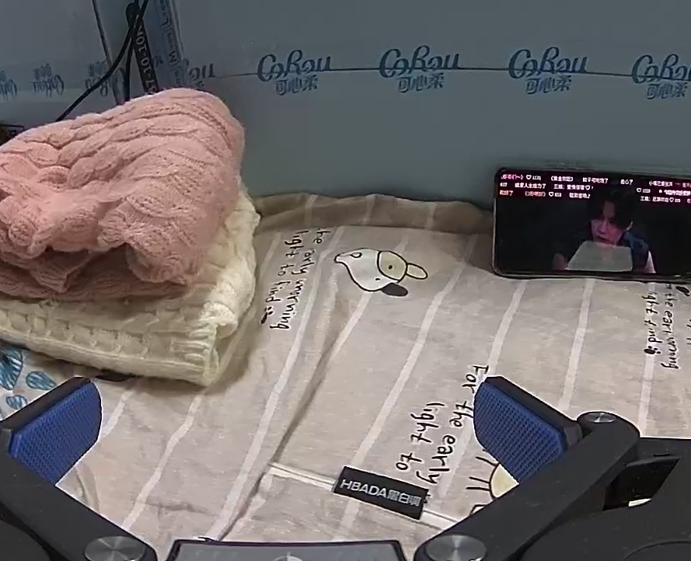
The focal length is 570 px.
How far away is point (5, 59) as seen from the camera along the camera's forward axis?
48.4 centimetres

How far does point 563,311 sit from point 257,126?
0.254m

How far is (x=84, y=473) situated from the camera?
0.280m

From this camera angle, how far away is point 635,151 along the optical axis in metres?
0.373

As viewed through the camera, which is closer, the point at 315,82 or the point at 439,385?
the point at 439,385

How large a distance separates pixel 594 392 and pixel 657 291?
0.119 m

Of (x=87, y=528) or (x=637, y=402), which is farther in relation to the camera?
(x=637, y=402)

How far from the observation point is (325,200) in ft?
1.449

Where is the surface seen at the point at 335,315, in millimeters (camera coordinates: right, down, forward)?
(-6, 22, 363)

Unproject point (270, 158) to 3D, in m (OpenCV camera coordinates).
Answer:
(-0.057, -0.092, 0.433)

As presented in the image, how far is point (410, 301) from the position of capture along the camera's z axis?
37.3cm

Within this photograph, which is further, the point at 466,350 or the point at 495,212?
the point at 495,212

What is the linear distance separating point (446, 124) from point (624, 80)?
0.131 m

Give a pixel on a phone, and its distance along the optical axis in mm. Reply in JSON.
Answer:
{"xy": [597, 224], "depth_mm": 388}

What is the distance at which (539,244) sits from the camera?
0.397m

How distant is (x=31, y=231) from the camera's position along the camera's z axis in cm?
31.7

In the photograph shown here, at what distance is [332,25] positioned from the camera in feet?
1.187

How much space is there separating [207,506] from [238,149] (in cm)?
23.2
